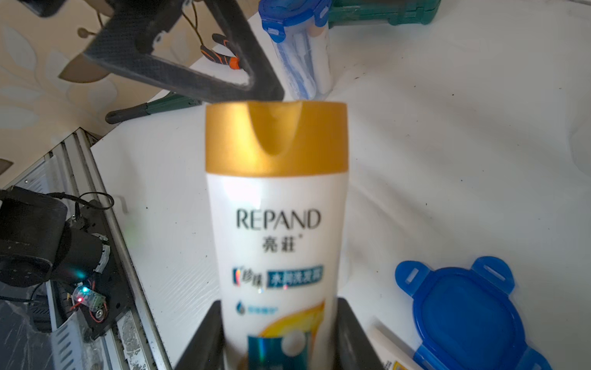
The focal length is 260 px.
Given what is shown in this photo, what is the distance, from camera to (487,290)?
0.264m

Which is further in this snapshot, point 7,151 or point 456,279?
point 7,151

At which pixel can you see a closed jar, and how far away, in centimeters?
(298, 32), 30.4 centimeters

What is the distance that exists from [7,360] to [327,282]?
50.9 cm

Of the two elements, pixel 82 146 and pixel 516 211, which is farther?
pixel 82 146

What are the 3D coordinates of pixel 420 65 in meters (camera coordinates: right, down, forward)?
(0.189, -0.171, 0.403)

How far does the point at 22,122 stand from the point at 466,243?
747mm

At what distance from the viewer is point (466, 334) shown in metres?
0.255

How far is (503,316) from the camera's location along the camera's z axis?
0.255 metres

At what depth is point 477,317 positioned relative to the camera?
0.258 m

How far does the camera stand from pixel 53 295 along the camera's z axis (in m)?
0.357

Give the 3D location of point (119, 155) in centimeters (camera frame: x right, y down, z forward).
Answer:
(-33.0, -5.2, 45.7)

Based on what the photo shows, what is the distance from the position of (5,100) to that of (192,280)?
0.479 metres

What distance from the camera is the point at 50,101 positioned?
1.527 feet

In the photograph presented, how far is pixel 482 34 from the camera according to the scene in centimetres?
40.4

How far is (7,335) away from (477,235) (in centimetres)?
61.6

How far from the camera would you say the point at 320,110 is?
2.55 inches

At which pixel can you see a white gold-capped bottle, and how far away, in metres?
[277, 202], 0.066 metres

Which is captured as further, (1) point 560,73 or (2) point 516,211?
(1) point 560,73
